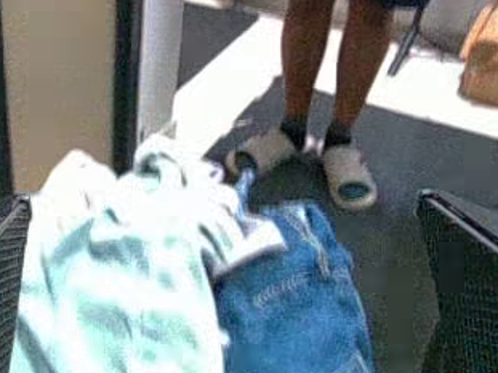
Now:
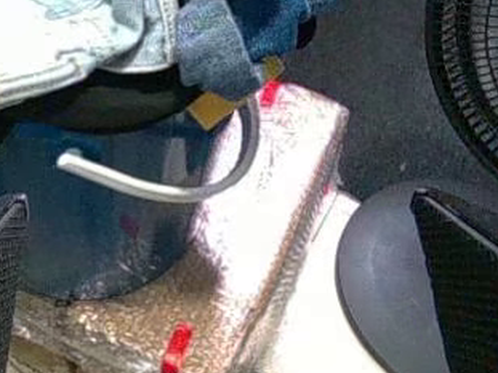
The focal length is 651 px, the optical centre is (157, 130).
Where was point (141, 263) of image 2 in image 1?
out of view
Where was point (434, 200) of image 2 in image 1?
on the gripper
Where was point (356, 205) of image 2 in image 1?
out of view
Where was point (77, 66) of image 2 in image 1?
out of view
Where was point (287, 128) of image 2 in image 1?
out of view
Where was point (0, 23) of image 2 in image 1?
out of view
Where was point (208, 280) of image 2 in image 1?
out of view
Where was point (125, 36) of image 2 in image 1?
out of view
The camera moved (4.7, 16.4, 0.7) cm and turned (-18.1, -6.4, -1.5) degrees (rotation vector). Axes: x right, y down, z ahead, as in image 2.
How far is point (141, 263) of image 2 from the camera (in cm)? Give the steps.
In image 1: out of view, so can't triangulate
Depth ≈ 57.8 cm
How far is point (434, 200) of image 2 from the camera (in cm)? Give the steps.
In image 1: it moves with the camera, so can't triangulate
Depth ≈ 10.8 cm
